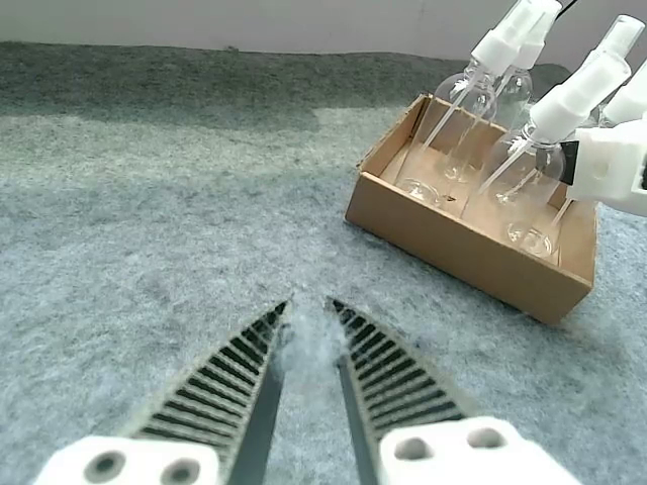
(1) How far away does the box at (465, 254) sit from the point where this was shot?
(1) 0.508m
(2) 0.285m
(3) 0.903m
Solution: (2)
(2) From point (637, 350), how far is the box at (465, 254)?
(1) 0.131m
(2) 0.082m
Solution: (1)
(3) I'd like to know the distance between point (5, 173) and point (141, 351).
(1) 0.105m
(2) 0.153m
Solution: (2)
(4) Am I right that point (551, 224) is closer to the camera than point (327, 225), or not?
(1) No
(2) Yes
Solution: (1)
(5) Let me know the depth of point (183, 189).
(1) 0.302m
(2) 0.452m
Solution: (1)
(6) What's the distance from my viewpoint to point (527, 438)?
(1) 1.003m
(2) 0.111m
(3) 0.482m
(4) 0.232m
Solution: (4)
